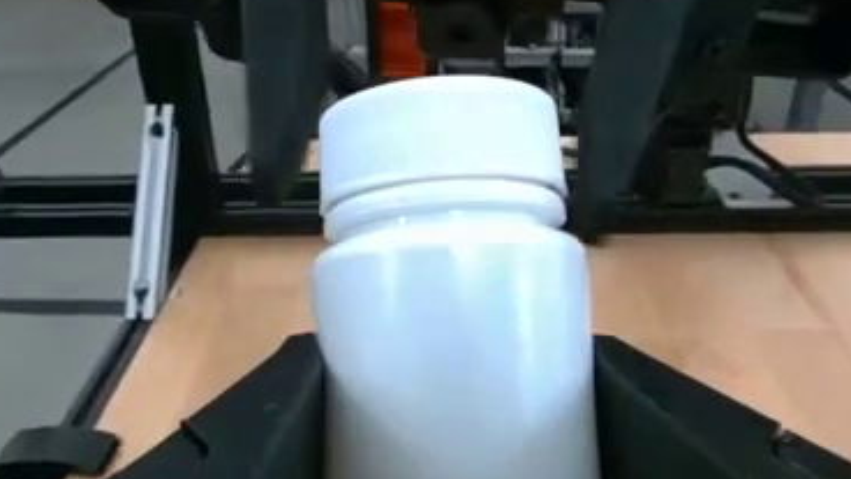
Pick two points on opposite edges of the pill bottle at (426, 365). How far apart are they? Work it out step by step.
Physical size ~ 3.5 cm
Edge pixels: (327, 369), (593, 359)
Size in pixels = sqrt((593 - 327)**2 + (369 - 359)**2) = 266 px
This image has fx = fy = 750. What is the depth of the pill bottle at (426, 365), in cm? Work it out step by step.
Distance = focal length * physical size / size in pixels = 750 * 3.5 / 266 = 9.9 cm
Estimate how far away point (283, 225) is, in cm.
56.8
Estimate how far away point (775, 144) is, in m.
0.650
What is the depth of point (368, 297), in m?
0.094
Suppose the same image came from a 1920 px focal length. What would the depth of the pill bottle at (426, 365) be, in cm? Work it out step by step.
Distance = focal length * physical size / size in pixels = 1920 * 3.5 / 266 = 25.3 cm
